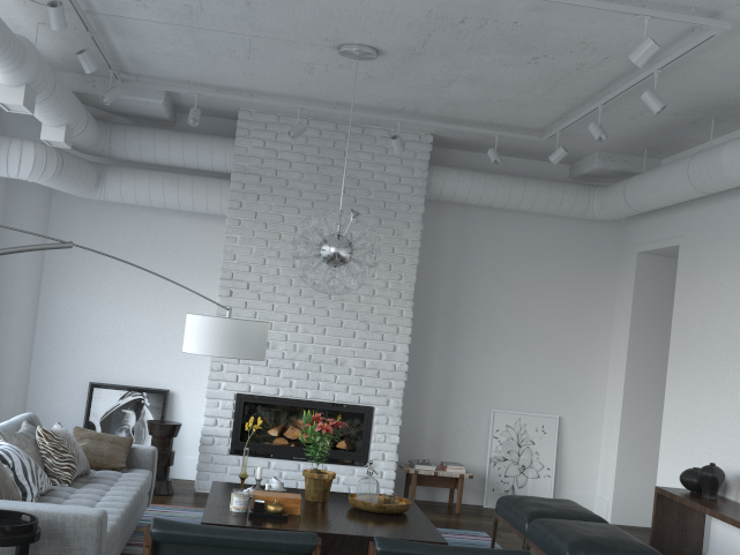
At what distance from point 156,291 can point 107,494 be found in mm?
3464

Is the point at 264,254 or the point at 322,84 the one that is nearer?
the point at 322,84

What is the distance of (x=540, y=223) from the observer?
31.2ft

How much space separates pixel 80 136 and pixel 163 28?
1860 mm

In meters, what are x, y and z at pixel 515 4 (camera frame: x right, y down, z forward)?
(0.75, -1.40, 5.24)

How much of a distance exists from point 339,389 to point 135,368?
1.86 m

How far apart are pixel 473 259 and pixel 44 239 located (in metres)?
3.81

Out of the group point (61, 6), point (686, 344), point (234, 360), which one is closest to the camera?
point (61, 6)

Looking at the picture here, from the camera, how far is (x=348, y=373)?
8.65 metres

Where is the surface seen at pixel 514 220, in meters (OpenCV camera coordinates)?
(1.34, -0.52, 9.47)

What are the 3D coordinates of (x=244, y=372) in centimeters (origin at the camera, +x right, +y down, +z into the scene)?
(-105, 79, 856)

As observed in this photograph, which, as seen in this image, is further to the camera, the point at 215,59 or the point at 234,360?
the point at 234,360

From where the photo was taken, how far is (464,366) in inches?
369

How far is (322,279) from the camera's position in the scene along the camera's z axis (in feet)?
20.6

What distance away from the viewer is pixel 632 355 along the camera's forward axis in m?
9.12

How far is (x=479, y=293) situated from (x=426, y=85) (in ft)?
9.05

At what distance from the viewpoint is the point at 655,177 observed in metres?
7.73

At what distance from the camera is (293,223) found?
866cm

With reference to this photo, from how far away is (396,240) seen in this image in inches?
344

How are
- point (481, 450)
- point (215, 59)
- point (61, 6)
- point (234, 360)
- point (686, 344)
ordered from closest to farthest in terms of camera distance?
point (61, 6), point (215, 59), point (686, 344), point (234, 360), point (481, 450)

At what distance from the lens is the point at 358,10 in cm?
566

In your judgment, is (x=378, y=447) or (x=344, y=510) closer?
(x=344, y=510)

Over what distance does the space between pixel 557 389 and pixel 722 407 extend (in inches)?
96.1
